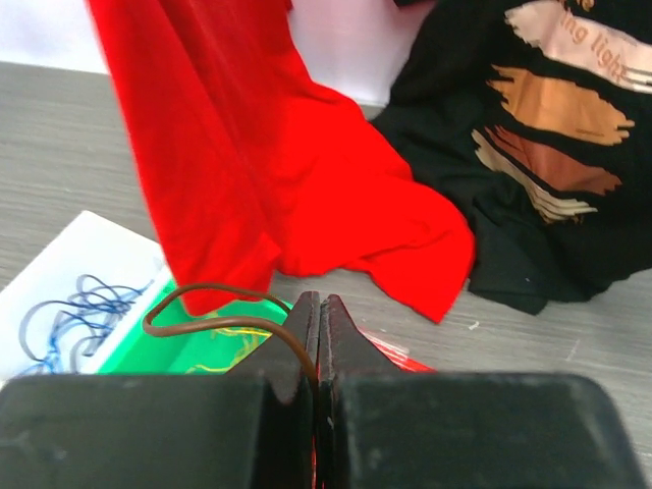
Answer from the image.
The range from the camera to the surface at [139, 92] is 190 millimetres.
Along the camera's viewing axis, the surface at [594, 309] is 432 millimetres out.
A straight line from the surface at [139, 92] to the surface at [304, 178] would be 310 millimetres long.
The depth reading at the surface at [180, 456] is 30 millimetres.
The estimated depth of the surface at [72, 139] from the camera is 591 millimetres.
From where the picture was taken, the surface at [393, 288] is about 440 millimetres away.
